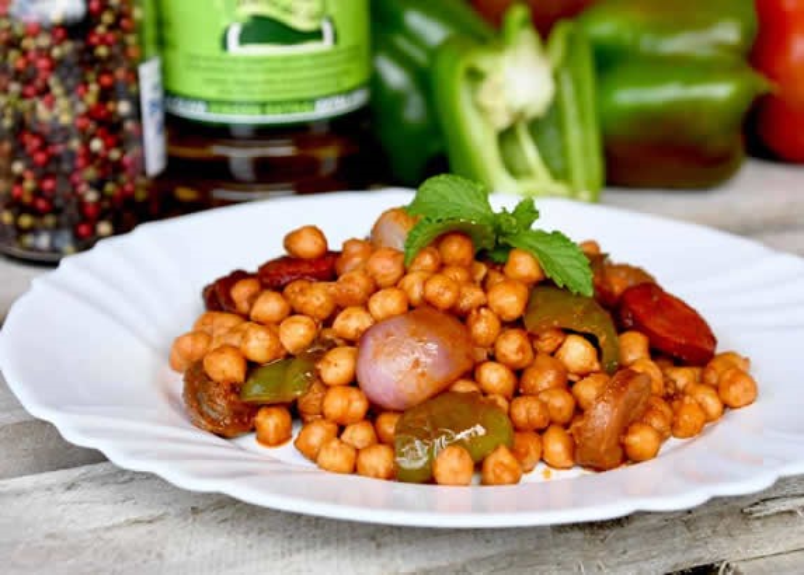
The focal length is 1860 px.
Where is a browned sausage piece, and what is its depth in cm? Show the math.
Pixel: (667, 323)
Endpoints: (623, 292), (713, 355)
Size in the image = sqrt((713 - 623)^2 + (355 - 292)^2) = 110 px
Physical size ≈ 3.4 cm
Distance from the camera = focal length * physical size / size in the image = 1860 * 3.4 / 110 = 57.5 cm
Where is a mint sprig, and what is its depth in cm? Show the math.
Pixel: (494, 230)
Endpoints: (414, 198), (591, 269)
Size in the image = sqrt((591 - 414)^2 + (269 - 198)^2) = 191 px
Physical size ≈ 5.8 cm
Distance from the camera = focal length * physical size / size in the image = 1860 * 5.8 / 191 = 56.5 cm
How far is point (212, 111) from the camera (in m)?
0.720
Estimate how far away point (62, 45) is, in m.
0.663
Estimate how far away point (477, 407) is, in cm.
52.6
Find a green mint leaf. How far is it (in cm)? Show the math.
Pixel: (452, 201)
Endpoints: (416, 195), (490, 205)
Size in the image = sqrt((490 - 416)^2 + (205 - 195)^2) = 75 px
Physical size ≈ 2.3 cm
Distance from the camera = focal length * physical size / size in the image = 1860 * 2.3 / 75 = 57.0 cm
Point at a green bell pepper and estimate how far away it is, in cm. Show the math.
Pixel: (521, 110)
Endpoints: (466, 35), (587, 199)
Size in the image = sqrt((587 - 466)^2 + (199 - 35)^2) = 204 px
Physical size ≈ 8.5 cm
Distance from the camera = focal length * physical size / size in the image = 1860 * 8.5 / 204 = 77.5 cm
